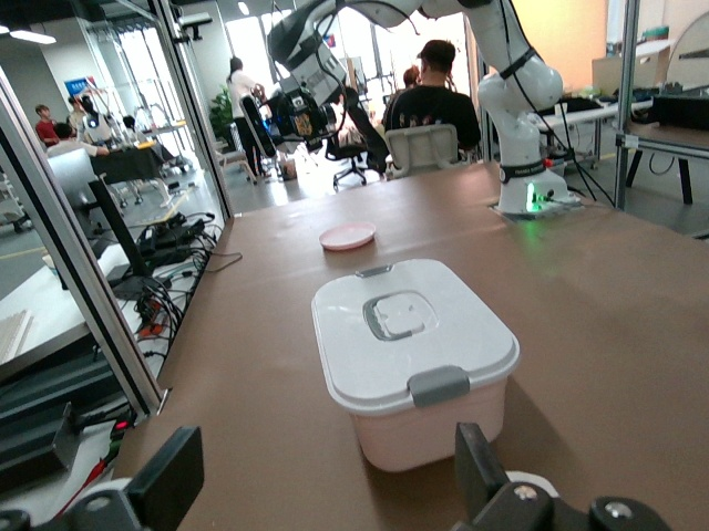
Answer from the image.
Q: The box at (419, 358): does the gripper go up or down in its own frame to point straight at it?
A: Down.
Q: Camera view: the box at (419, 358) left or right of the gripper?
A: Right.
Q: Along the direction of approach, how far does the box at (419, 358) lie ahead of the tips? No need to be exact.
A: 34 centimetres.
